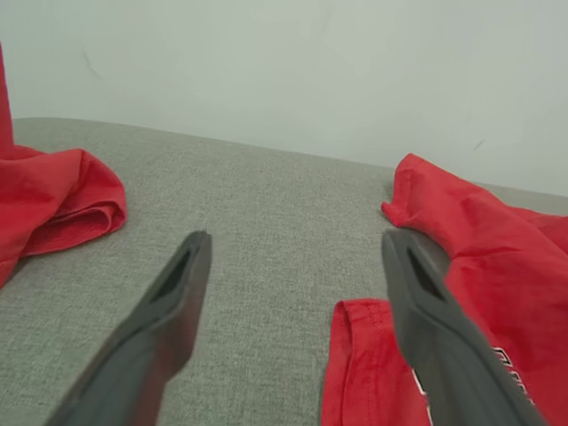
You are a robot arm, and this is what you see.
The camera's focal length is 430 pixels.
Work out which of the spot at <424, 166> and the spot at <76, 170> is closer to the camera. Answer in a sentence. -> Between the spot at <76, 170> and the spot at <424, 166>, the nearer to the camera turns out to be the spot at <76, 170>.
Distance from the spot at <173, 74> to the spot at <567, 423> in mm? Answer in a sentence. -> As the crow flies, the spot at <567, 423> to the spot at <173, 74> is 548 mm.
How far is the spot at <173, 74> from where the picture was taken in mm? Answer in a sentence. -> From the lens, the spot at <173, 74> is about 571 mm away.
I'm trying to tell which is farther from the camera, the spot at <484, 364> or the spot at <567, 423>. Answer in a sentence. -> Seen from the camera, of the spot at <484, 364> and the spot at <567, 423> the further one is the spot at <567, 423>.
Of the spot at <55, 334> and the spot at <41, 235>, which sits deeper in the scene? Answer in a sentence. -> Of the spot at <55, 334> and the spot at <41, 235>, the one with the larger depth is the spot at <41, 235>.
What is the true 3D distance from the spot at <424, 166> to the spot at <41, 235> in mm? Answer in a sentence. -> Between the spot at <424, 166> and the spot at <41, 235>, the distance is 283 mm.
